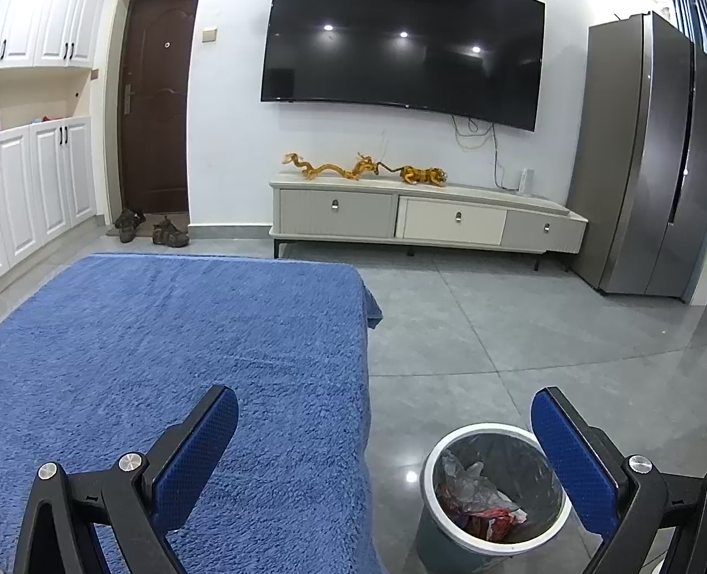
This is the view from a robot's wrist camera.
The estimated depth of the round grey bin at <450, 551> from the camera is 418 millimetres.
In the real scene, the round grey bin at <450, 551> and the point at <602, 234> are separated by 1899 millimetres, point to point.
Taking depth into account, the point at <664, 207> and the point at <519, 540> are 1988 millimetres apart.
